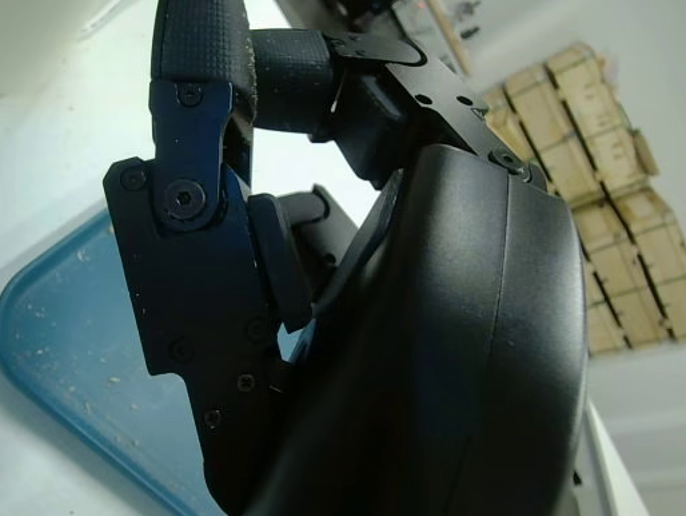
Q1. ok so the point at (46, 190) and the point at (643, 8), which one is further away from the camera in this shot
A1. point at (643, 8)

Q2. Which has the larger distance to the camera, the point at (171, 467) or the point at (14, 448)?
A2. point at (171, 467)

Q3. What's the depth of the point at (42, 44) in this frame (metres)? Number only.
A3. 0.169

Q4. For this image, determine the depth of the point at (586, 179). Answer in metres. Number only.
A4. 2.911

